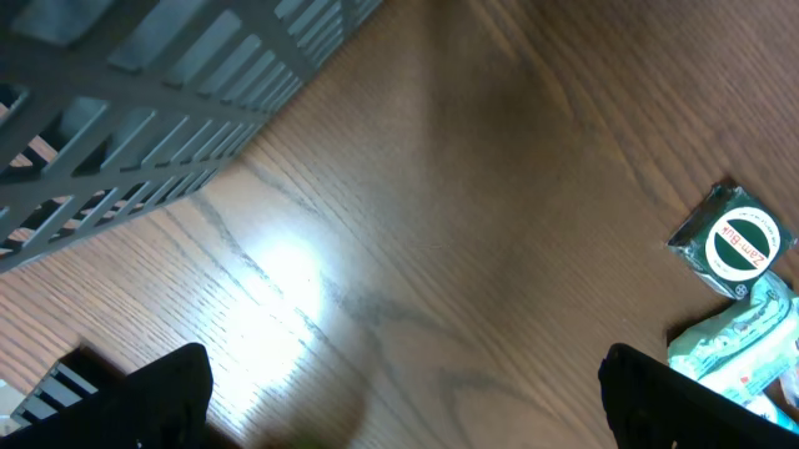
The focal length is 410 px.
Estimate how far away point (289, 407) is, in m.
0.33
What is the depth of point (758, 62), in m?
0.30
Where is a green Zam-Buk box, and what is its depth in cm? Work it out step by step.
Location: (730, 238)
Edge pixels: (699, 274), (762, 205)
Size in the image = sqrt((762 - 699)^2 + (274 - 205)^2) = 93 px
Actual size: about 6.6 cm
Distance from the camera = focal length * actual size / size in the image = 410 * 6.6 / 93 = 29.1 cm
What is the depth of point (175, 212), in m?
0.30
